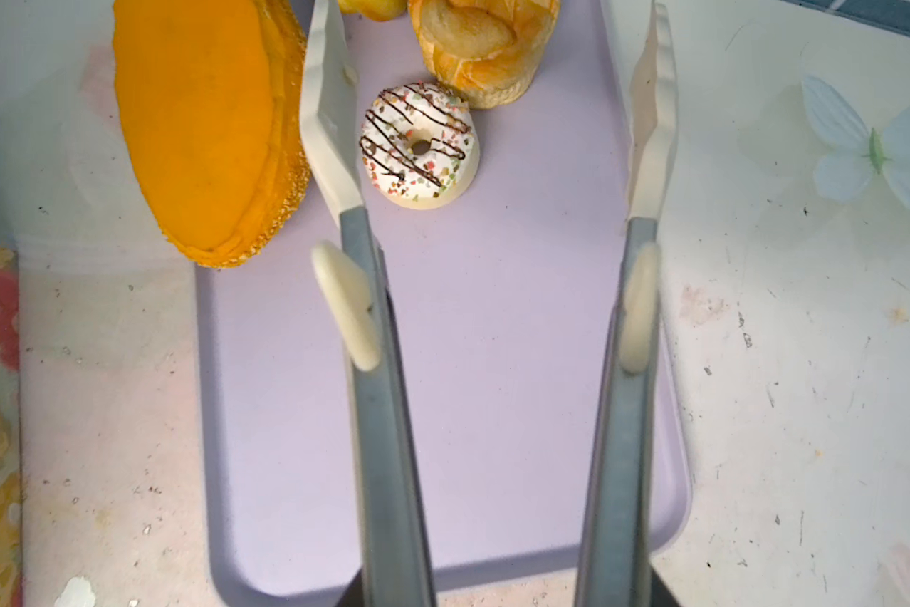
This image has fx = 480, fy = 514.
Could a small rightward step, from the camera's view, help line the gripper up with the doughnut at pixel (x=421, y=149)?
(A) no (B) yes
A
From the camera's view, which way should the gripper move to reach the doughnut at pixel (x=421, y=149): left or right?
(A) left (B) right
A
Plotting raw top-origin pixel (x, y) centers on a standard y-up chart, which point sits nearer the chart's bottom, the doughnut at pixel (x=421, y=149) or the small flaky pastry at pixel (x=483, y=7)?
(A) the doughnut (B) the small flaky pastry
B
